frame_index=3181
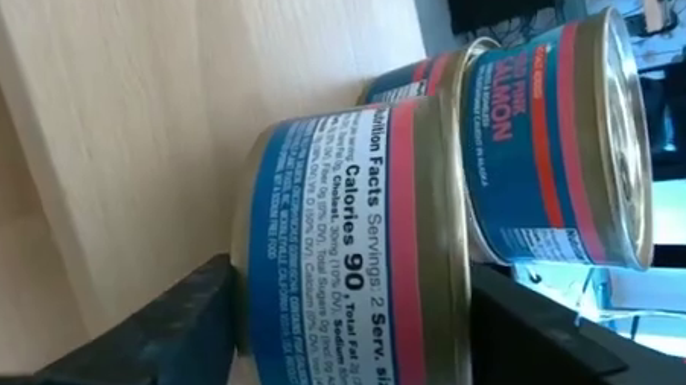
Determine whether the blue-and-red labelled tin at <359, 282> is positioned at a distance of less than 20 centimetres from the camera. Yes.
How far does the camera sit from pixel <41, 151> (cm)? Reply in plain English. Roughly 10.2 centimetres.
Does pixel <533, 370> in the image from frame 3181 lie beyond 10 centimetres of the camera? No.
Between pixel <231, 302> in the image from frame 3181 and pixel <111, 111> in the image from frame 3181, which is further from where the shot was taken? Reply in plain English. Pixel <111, 111> in the image from frame 3181, it's more distant.
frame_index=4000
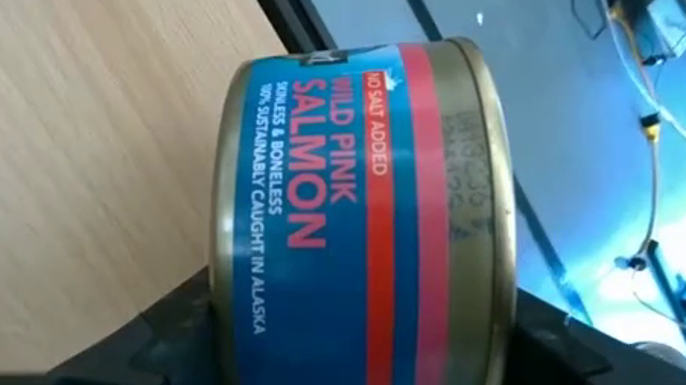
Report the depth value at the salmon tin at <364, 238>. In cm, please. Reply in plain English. 7.1 centimetres.
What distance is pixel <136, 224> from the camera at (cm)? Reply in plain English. It's about 13.7 centimetres away.
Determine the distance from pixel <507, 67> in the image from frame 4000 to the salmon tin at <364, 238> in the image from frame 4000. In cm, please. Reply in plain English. It comes to 183.9 centimetres.
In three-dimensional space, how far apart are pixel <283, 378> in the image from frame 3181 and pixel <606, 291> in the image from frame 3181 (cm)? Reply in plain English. approx 443.3 centimetres
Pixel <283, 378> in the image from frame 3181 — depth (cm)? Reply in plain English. About 10.0 centimetres from the camera.
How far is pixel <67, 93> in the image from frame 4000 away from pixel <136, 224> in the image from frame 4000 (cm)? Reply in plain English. They're about 4.1 centimetres apart.
